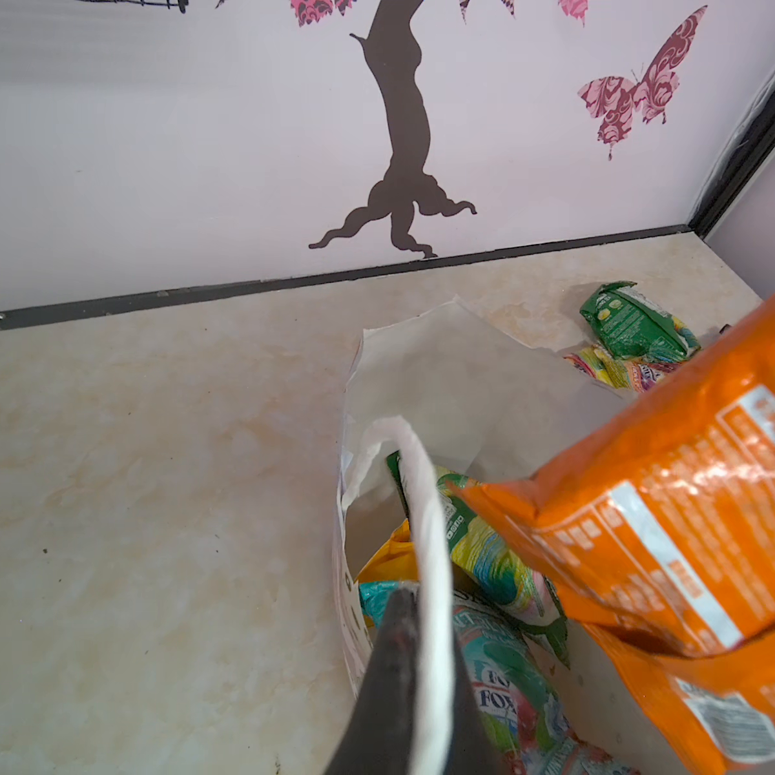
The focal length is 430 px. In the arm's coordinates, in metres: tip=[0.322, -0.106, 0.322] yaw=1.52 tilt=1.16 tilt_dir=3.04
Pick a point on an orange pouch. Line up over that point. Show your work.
Orange pouch: pixel (690, 526)
Going straight down, the gripper lands at: (360, 714)
Offset right in the picture ~ 0.050 m
Offset up in the picture ~ 0.009 m
Picture right, in the arm's axes = (cos(yaw), sin(yaw)) = (cos(1.52), sin(1.52)) = (0.051, 0.999)
Picture up, in the arm's axes = (-sin(yaw), cos(yaw)) = (-0.999, 0.051)
Move = offset right * picture right + offset up * picture up = 0.050 * (0.051, 0.999) + 0.009 * (-0.999, 0.051) = (-0.006, 0.050) m
New position = tip + move = (0.322, -0.106) + (-0.006, 0.050) = (0.316, -0.056) m
Distance to move = sqrt((-0.006)**2 + 0.050**2) = 0.050 m
Lined up already (within 0.02 m)? 0.050 >= 0.02, so no
